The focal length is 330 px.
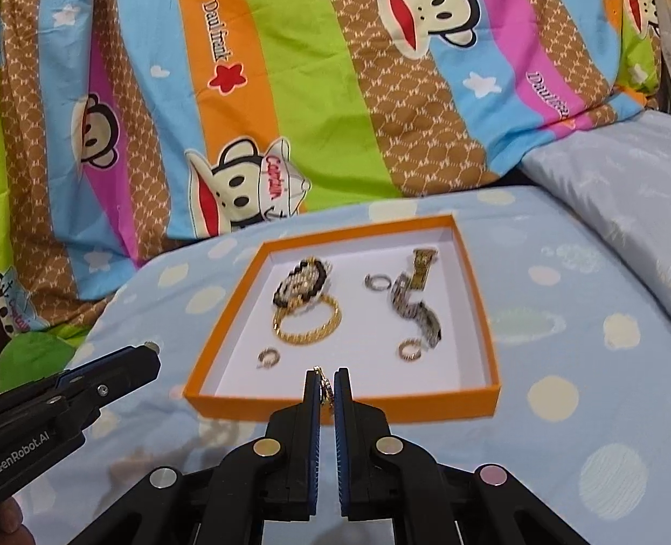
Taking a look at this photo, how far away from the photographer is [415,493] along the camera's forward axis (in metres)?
0.058

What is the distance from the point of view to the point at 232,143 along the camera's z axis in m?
0.519

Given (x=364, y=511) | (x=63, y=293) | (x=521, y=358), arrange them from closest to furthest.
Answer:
(x=364, y=511) < (x=521, y=358) < (x=63, y=293)

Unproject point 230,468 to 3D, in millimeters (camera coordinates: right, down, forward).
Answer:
(-25, 46, 66)

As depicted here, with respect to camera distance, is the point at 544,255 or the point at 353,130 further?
the point at 353,130

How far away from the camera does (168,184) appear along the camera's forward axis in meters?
0.566

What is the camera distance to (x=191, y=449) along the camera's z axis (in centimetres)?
20.5

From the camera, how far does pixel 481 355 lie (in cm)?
20.9

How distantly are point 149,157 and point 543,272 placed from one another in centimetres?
69.1

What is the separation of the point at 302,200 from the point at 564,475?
0.481 metres

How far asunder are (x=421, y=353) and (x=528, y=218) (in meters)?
0.227

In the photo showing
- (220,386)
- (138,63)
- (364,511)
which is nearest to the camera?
(364,511)

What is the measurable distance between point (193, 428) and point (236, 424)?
3.9 cm

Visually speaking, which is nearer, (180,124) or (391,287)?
(391,287)

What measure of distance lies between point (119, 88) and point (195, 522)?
0.802 metres

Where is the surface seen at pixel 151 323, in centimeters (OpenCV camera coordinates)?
(-22.0, 5.8, 35.4)

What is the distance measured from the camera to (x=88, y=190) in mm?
553

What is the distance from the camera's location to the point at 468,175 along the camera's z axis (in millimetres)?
422

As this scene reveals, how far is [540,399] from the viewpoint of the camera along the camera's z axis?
0.169 metres

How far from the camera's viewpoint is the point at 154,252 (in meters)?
0.587

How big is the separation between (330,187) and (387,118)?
0.145 m

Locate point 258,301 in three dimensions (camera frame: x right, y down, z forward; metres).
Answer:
(-0.078, 0.029, 0.332)

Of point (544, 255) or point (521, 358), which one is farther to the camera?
point (544, 255)
